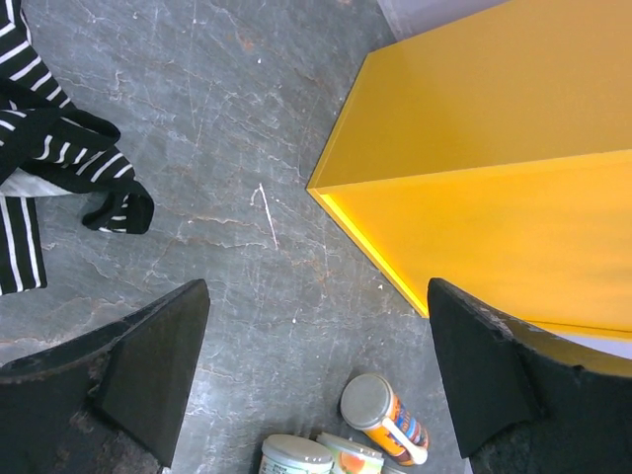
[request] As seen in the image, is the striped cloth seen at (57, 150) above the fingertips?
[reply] yes
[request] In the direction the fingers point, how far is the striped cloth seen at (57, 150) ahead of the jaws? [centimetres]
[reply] 9.9
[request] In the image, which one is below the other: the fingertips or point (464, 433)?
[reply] point (464, 433)
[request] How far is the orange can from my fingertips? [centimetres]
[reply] 34.6
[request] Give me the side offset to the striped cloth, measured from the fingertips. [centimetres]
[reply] 14.9 to the left
